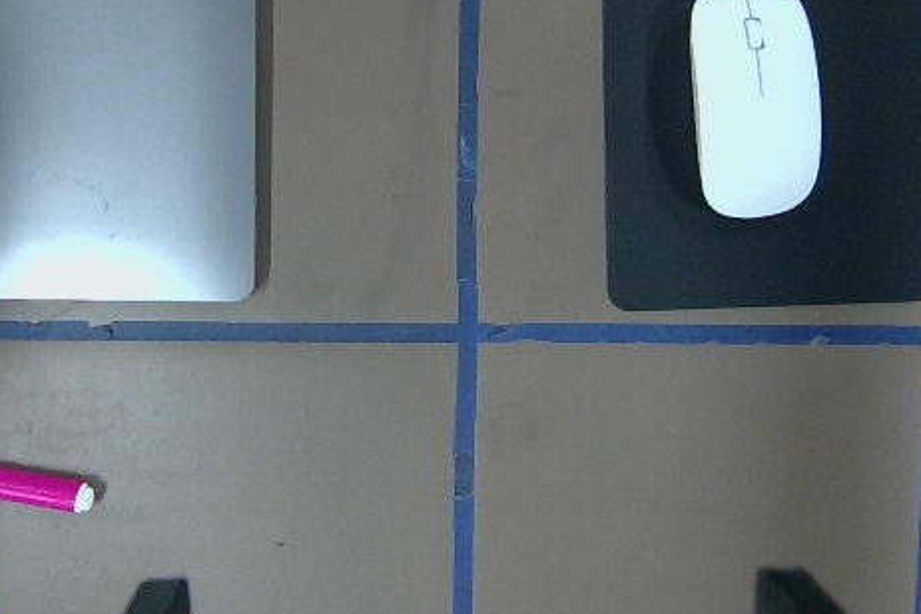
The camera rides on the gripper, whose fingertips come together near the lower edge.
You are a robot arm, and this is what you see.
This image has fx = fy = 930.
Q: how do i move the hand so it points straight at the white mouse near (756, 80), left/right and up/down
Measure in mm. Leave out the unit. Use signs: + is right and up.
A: (+155, +111)
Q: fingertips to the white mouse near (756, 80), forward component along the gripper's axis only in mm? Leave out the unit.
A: 290
